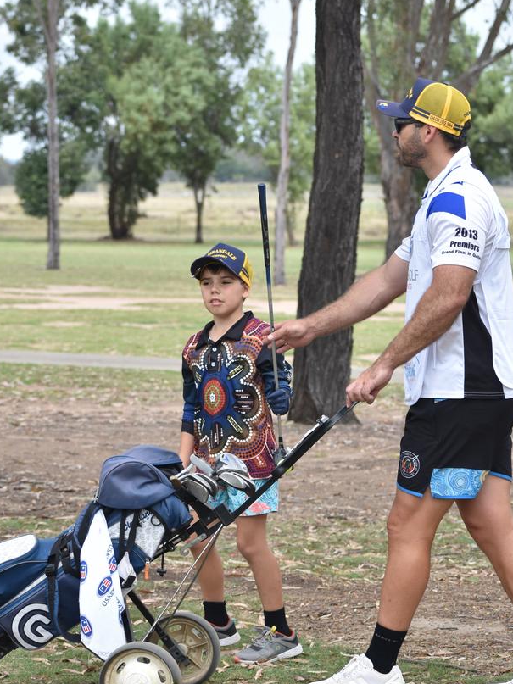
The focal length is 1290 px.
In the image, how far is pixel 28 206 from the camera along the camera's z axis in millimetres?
73826

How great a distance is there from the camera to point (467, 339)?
425 cm

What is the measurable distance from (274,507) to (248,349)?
0.60 meters

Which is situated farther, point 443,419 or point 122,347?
point 122,347

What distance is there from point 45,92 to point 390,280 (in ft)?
226

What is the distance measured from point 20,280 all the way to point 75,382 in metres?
21.2

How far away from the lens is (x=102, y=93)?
71.5 meters

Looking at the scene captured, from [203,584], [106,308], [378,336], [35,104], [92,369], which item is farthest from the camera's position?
[35,104]

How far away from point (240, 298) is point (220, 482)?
2.51ft

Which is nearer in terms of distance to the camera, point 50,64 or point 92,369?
point 92,369

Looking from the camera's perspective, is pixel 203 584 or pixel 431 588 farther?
pixel 431 588

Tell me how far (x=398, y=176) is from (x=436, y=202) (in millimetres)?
30212

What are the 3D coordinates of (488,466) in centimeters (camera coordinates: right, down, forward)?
(77, 41, 429)

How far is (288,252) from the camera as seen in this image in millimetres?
65380

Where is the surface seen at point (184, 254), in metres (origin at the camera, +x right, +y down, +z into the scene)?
(-3.20, -3.88, 57.06)

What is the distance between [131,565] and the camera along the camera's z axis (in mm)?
4185

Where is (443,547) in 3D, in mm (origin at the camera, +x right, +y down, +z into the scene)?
(1025, 1126, 7055)

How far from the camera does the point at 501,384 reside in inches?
168

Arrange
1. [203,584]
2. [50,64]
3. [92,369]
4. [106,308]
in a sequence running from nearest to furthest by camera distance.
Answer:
1. [203,584]
2. [92,369]
3. [106,308]
4. [50,64]

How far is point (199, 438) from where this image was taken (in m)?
4.91

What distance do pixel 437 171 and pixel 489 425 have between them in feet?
2.97

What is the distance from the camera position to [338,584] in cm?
624

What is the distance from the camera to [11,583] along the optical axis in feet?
13.9
